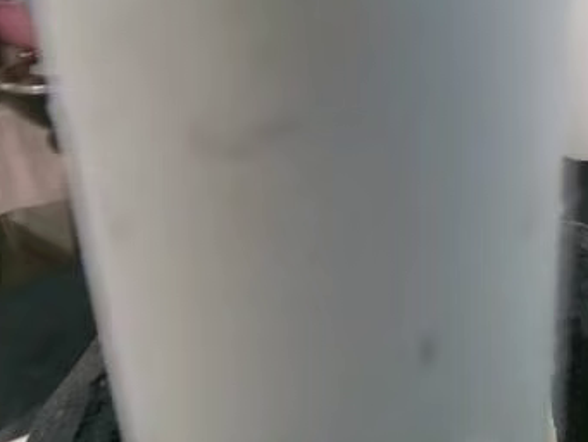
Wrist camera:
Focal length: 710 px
Seen from the camera, the point at (459, 85) lies at a depth of 65 millimetres.
The point at (373, 54) has a depth from the camera of 63 millimetres.
The point at (350, 313) has a depth from the camera of 68 millimetres.
